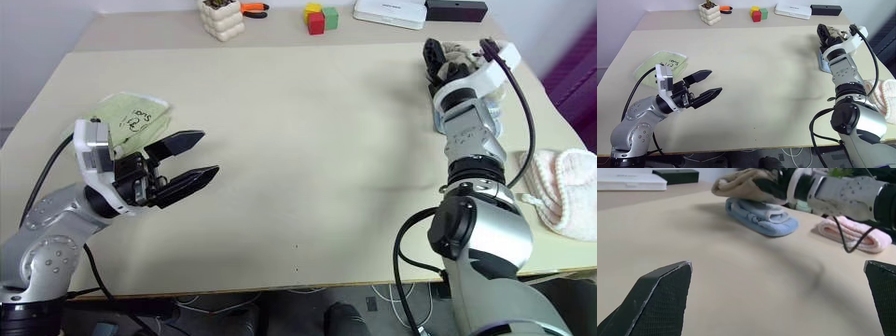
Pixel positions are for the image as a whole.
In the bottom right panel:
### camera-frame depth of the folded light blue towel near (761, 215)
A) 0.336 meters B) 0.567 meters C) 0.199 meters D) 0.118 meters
B

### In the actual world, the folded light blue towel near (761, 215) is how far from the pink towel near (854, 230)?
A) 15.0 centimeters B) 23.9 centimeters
B

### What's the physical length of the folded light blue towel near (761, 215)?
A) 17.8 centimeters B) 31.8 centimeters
A

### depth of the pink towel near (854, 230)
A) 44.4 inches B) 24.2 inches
B

